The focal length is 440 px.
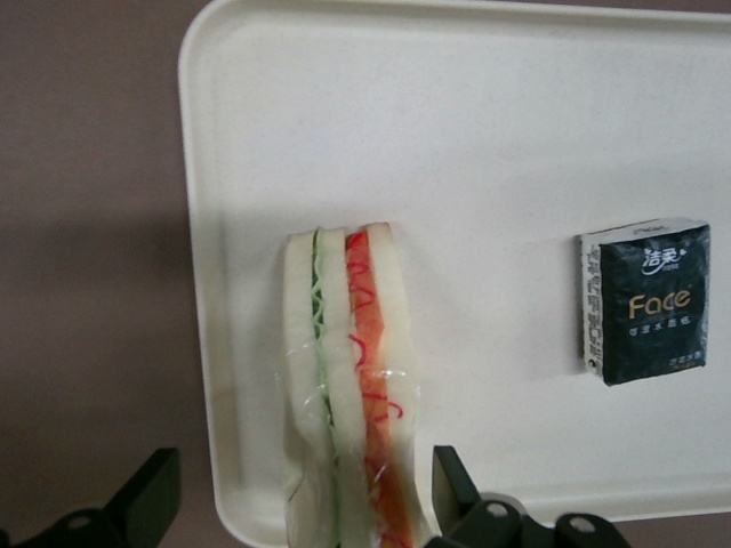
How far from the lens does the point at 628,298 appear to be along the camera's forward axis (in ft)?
0.693

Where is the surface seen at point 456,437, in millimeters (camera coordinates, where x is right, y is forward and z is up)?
(48, 244, -87)

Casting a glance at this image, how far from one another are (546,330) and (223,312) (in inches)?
6.56

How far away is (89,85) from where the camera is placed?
0.184 metres

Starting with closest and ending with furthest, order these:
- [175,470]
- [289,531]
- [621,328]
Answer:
[175,470] < [289,531] < [621,328]

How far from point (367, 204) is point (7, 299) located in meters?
0.170

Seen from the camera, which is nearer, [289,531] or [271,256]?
[289,531]

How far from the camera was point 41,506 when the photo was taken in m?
0.226

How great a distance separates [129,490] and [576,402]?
0.735 feet

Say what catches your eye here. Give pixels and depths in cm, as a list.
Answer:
- sandwich (348, 377): 15.6 cm
- cream-beige tray (480, 137): 20.8 cm

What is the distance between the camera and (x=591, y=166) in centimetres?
21.7

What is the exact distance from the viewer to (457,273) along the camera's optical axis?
222 mm

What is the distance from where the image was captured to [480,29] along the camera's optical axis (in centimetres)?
19.7

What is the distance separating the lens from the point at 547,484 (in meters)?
0.258

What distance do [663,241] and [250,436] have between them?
0.734 feet

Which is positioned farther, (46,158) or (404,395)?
(46,158)

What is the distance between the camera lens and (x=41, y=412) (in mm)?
215

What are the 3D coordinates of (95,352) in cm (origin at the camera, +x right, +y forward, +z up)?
(-13.1, 21.1, -3.5)
